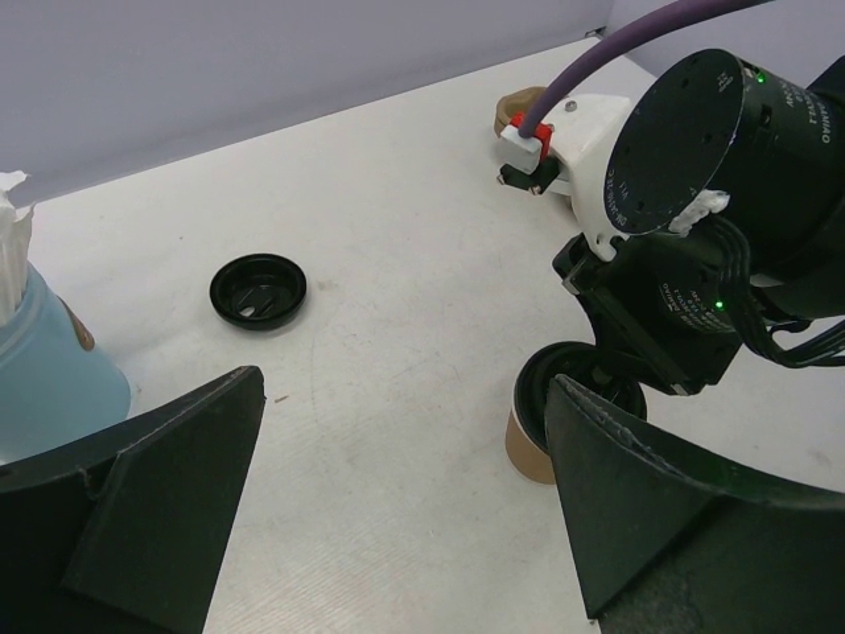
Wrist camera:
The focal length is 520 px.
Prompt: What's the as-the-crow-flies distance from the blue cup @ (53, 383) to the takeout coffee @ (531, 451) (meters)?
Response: 0.334 meters

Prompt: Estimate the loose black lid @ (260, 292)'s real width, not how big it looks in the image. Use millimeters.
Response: 90 millimeters

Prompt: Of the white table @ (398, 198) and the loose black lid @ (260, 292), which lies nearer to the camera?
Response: the loose black lid

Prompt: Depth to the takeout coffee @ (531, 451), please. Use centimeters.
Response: 37.7 centimeters

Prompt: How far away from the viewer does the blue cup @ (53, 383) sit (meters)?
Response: 0.347 meters

